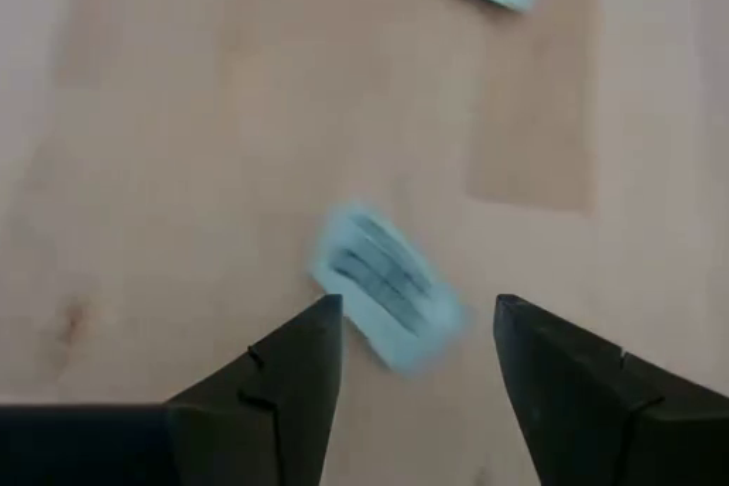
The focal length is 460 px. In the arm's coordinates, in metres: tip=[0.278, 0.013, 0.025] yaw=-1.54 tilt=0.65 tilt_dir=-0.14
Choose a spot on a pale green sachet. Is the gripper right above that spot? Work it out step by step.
Pale green sachet: at (386, 277)
Spot straight below the gripper: (394, 324)
Error right in the image ≈ -0.003 m
Error up in the image ≈ 0.014 m
Image right, in the arm's axes = (cos(yaw), sin(yaw)) = (cos(-1.54), sin(-1.54)) = (0.031, -1.000)
Image up, in the arm's axes = (-sin(yaw), cos(yaw)) = (1.000, 0.031)
Move = error right * image right + error up * image up = -0.003 * (0.031, -1.000) + 0.014 * (1.000, 0.031) = (0.014, 0.003) m
Goal = tip + move = (0.278, 0.013) + (0.014, 0.003) = (0.292, 0.016) m
Distance to move = sqrt(0.014^2 + 0.003^2) = 0.014 m
Lined up (within 0.02 m)? 0.014 < 0.02, so yes
